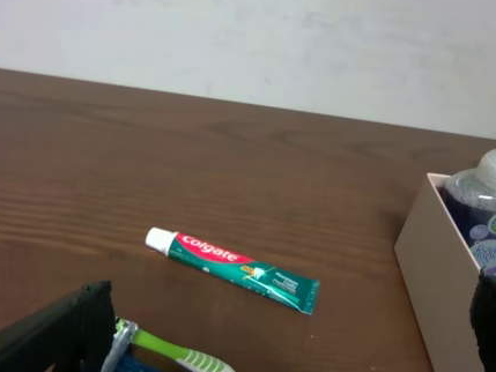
The side offset from the fingertips to the bottle located at (493, 200) works out to 15.8cm right.
The lateral offset of the tube located at (289, 289) from the gripper fingertips is 0.3cm right.
In the pointing direction, the distance still to close between the jaws and the tube located at (289, 289) is 15.2cm.
